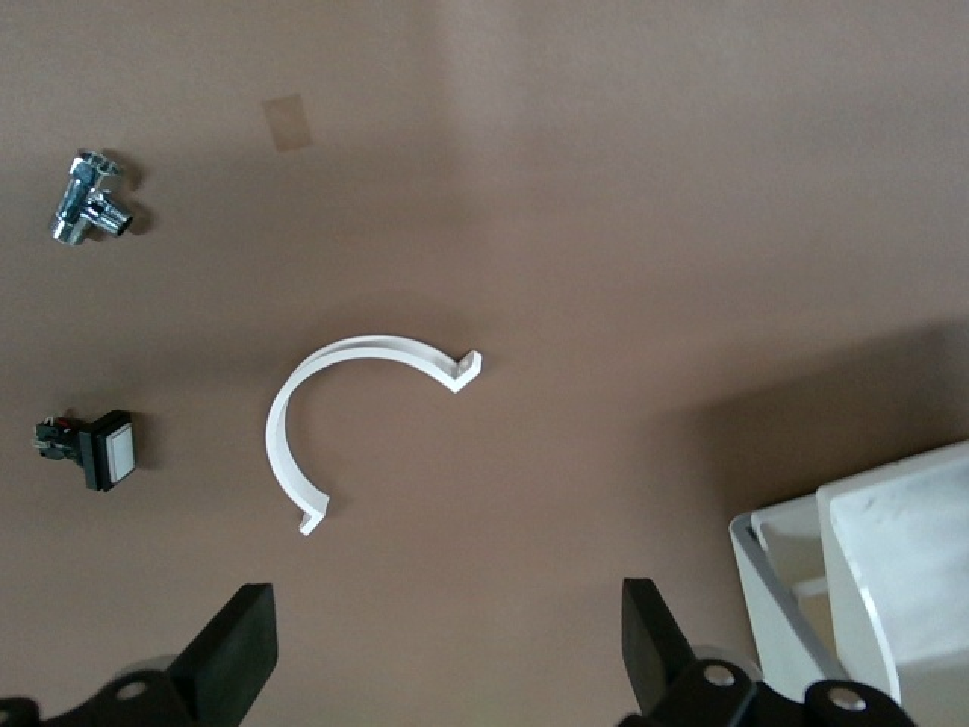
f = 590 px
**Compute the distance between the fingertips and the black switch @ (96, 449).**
36.0 cm

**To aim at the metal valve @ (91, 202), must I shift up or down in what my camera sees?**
up

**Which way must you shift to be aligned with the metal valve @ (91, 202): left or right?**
left

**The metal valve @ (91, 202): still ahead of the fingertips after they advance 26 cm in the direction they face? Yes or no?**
no

